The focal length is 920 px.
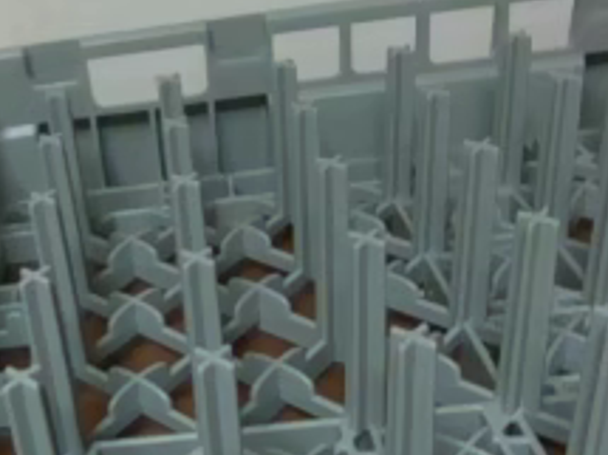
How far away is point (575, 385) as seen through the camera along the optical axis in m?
0.354

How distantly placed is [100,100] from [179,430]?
209 mm

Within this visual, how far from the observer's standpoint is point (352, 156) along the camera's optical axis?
51.4cm

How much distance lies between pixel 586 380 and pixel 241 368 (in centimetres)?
13.3

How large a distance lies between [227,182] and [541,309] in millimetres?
220

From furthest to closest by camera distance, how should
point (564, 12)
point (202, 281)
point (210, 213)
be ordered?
point (564, 12), point (210, 213), point (202, 281)

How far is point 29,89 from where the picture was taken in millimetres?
465

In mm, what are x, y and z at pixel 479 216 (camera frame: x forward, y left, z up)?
(370, -63, 4)

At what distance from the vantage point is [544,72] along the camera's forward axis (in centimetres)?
51.3

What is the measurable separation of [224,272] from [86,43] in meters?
0.140

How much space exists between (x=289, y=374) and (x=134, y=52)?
0.205 meters

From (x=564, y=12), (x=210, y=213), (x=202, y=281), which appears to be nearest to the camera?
(x=202, y=281)

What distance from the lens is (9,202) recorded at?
18.95 inches

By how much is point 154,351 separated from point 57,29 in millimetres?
273

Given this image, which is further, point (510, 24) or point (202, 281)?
point (510, 24)

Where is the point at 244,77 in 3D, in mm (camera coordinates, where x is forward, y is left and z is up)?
(486, 32, 78)

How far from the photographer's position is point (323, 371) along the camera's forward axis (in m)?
0.379

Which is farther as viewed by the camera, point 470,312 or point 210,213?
point 210,213

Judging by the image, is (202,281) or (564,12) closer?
(202,281)

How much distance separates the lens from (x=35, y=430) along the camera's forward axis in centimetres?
24.6

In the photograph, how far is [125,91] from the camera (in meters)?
0.478

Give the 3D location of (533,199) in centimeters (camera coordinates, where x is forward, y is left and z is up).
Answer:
(47.6, -10.5, 1.3)

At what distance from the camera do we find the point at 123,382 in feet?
1.143
